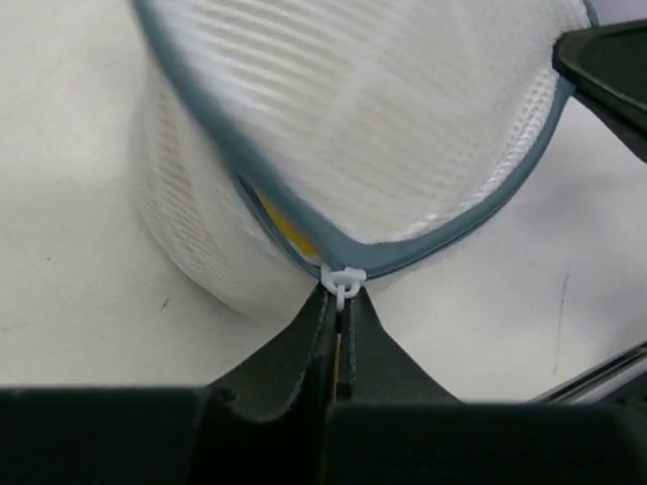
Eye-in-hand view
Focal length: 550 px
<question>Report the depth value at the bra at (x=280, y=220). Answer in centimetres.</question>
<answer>Approx. 13.2 centimetres</answer>
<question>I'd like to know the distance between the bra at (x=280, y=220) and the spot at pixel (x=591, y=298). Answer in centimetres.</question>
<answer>Approx. 39.1 centimetres</answer>
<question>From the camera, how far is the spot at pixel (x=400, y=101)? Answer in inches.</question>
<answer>Approx. 5.5 inches</answer>
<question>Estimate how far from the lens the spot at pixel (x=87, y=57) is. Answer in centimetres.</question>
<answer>Approx. 25.9 centimetres</answer>
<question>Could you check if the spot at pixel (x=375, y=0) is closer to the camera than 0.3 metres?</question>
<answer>Yes</answer>
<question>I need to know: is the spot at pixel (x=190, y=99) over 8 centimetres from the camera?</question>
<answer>Yes</answer>
